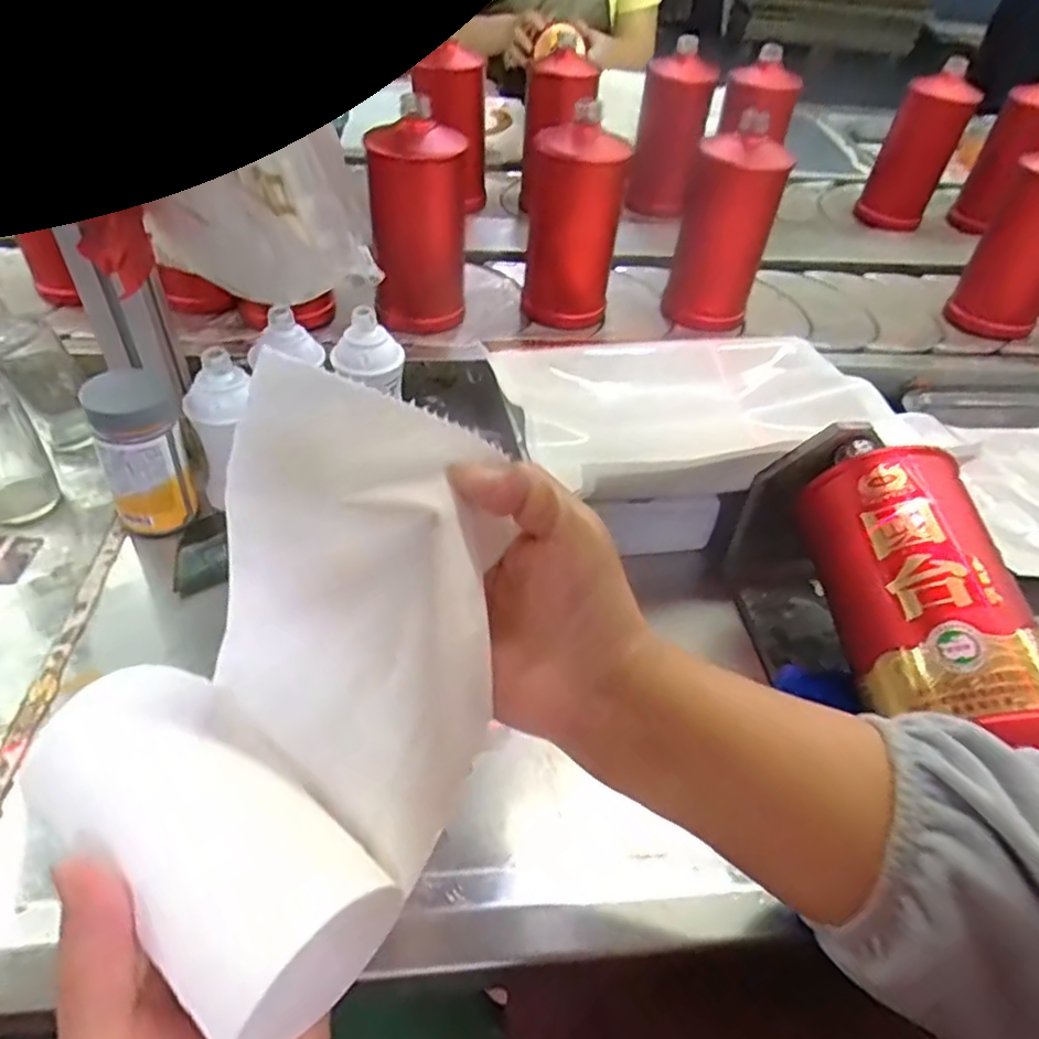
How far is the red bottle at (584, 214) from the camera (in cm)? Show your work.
Edges: (590, 100), (551, 327)
Real size ≈ 22.1 cm
Size in pixels = √((590 − 551)² + (327 − 100)²) = 230 px
Focal length ≈ 690 px
Distance = focal length × real size / size in pixels = 690 × 22.1 / 230 = 66.3 cm
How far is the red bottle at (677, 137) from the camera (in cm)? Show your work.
Edges: (694, 36), (643, 216)
Real size ≈ 23.6 cm
Size in pixels = √((694 − 643)² + (216 − 36)²) = 187 px
Distance = focal length × real size / size in pixels = 690 × 23.6 / 187 = 87.1 cm
